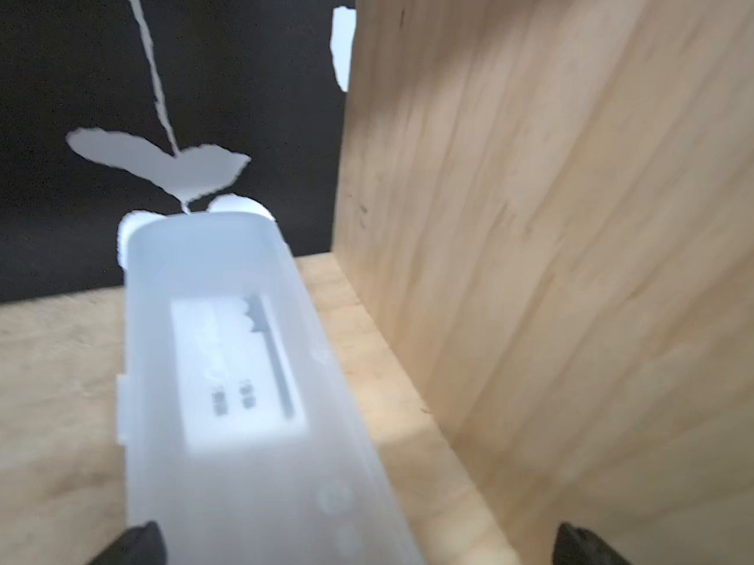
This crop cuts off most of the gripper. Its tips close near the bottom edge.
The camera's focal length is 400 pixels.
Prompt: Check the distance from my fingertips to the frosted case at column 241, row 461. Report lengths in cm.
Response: approx 4.8 cm

